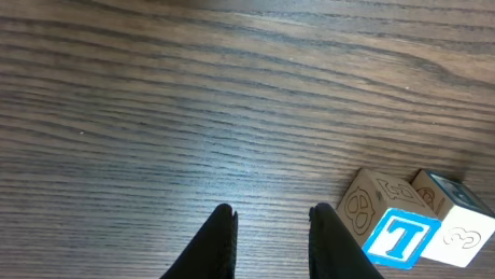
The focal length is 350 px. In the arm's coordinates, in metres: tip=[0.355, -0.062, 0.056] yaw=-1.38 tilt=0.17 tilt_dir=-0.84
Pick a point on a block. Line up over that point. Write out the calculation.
Block: at (390, 220)
Where the gripper would land: (245, 123)
Gap right in the picture ~ 0.058 m
Gap up in the picture ~ -0.035 m
Picture right, in the arm's axes = (cos(yaw), sin(yaw)) = (cos(-1.38), sin(-1.38)) = (0.190, -0.982)
Picture up, in the arm's axes = (-sin(yaw), cos(yaw)) = (0.982, 0.190)
Move = gap right * picture right + gap up * picture up = 0.058 * (0.190, -0.982) + (-0.035) * (0.982, 0.190) = (-0.023, -0.064) m
New position = tip + move = (0.355, -0.062) + (-0.023, -0.064) = (0.332, -0.126) m
Length of the move = sqrt((-0.023)**2 + (-0.064)**2) = 0.068 m
Lined up before the move (within 0.02 m)? 0.068 >= 0.02, so no
